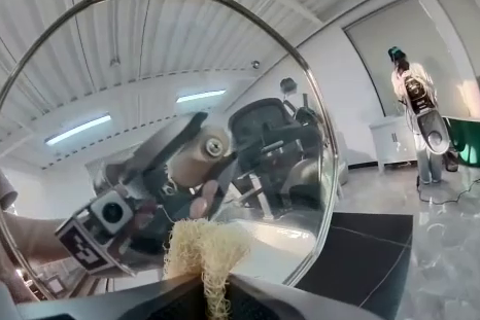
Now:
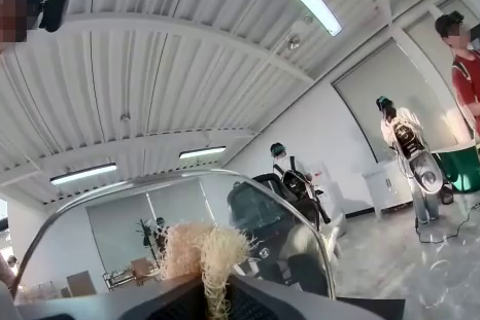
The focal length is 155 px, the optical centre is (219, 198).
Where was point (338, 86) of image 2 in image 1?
[349, 32]
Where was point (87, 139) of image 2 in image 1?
[76, 92]
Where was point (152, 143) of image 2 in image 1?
[146, 87]
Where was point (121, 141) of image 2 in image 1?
[112, 89]
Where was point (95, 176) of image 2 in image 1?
[90, 130]
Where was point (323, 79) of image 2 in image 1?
[334, 23]
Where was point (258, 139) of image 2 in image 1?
[261, 81]
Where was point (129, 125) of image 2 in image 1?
[120, 70]
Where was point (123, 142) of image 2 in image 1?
[115, 89]
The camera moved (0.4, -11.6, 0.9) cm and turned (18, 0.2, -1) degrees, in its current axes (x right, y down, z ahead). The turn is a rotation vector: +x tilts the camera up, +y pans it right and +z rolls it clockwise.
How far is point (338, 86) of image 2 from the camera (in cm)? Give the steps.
In image 1: (349, 32)
Lens distortion: too large to triangulate
Estimated depth ≈ 215.8 cm
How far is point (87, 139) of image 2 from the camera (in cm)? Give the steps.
In image 1: (76, 92)
Lens distortion: too large to triangulate
Estimated depth ≈ 192.7 cm
